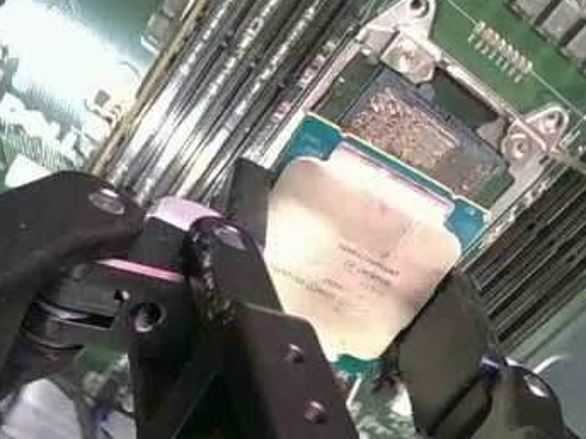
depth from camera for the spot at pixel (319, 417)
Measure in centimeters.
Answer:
Roughly 7.7 centimeters from the viewpoint.
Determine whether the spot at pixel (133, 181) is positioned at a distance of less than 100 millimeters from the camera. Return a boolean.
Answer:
False
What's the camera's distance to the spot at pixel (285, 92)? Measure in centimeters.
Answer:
About 21.0 centimeters.
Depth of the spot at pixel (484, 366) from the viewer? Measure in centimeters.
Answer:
Close to 12.3 centimeters.
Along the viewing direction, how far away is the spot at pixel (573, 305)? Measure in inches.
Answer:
It's roughly 9.6 inches from the lens.
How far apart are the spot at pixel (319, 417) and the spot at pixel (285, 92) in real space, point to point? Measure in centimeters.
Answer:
Roughly 14.7 centimeters.
